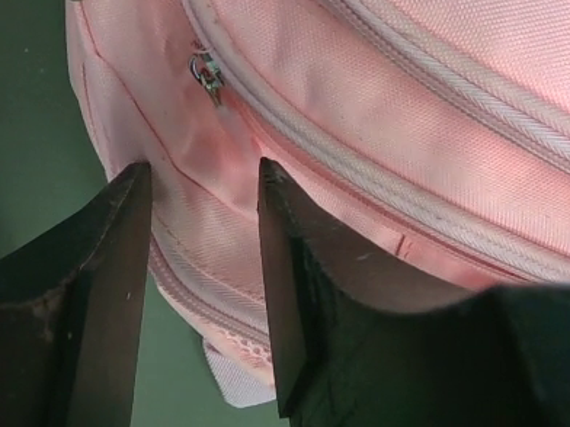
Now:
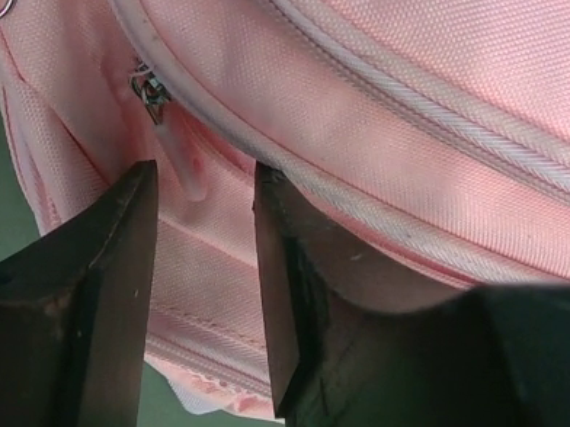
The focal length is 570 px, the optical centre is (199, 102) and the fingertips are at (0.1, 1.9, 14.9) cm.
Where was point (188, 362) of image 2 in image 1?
[240, 333]
